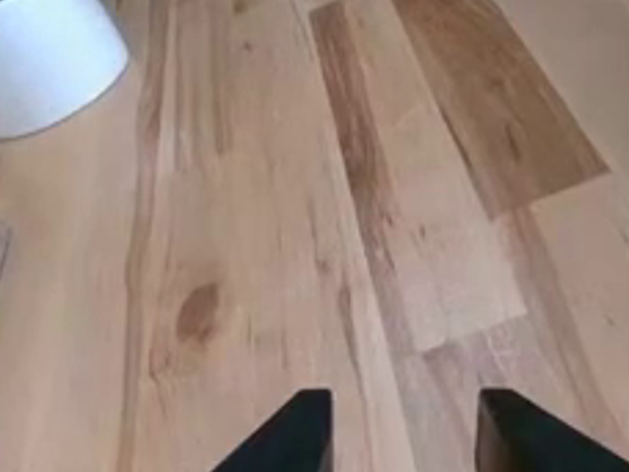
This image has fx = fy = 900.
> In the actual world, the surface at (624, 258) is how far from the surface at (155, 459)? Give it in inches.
6 inches
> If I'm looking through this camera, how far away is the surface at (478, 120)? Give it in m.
0.35 metres
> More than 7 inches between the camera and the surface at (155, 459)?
yes
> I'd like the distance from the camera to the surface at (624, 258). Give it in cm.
27 centimetres
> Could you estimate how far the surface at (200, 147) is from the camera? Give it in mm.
427 millimetres
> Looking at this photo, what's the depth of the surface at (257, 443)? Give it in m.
0.09 metres
